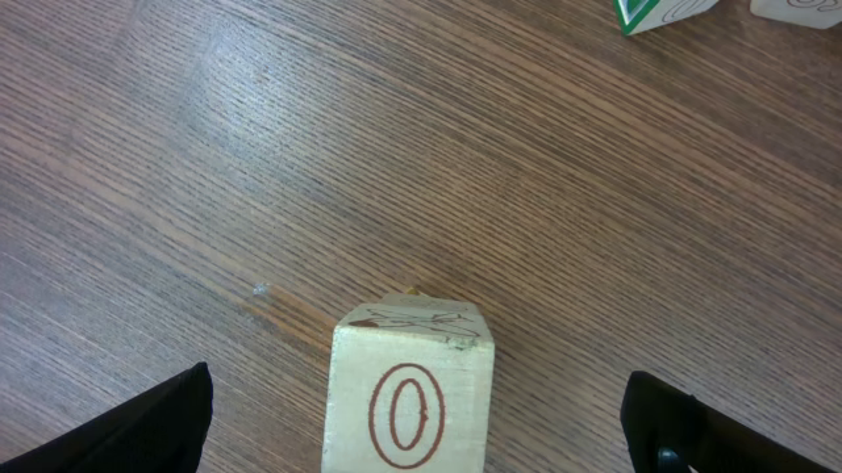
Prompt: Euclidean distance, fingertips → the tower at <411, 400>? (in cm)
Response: 1.5 centimeters, roughly.

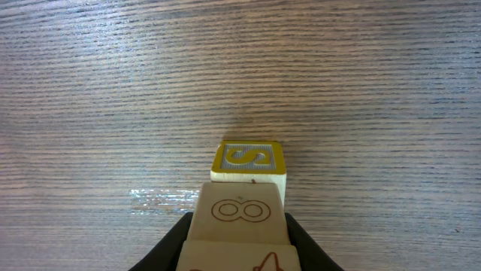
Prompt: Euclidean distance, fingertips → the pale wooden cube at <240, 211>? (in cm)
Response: 1.7 centimeters, roughly.

